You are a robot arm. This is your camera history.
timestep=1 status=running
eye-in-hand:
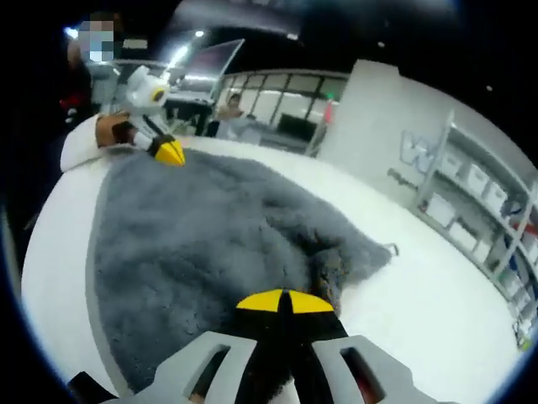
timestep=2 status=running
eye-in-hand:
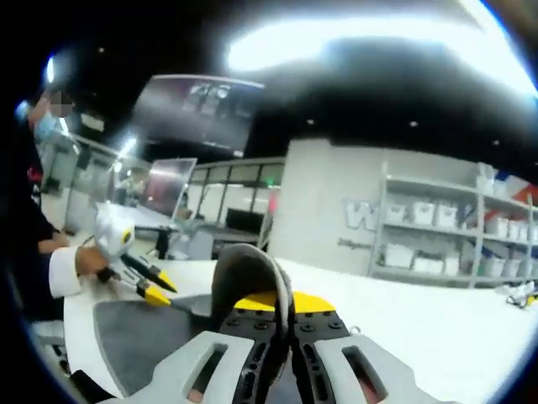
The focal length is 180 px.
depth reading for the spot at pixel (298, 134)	313.2 cm
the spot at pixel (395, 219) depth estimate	188.4 cm
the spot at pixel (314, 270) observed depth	95.3 cm
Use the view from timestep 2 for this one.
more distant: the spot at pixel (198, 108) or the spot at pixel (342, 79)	the spot at pixel (342, 79)
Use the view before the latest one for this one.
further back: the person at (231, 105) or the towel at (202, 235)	the person
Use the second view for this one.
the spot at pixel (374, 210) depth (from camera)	247.1 cm
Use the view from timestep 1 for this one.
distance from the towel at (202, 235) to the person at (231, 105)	320.6 cm
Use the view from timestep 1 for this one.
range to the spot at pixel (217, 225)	14.9 cm
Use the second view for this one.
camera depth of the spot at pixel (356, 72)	154.1 cm
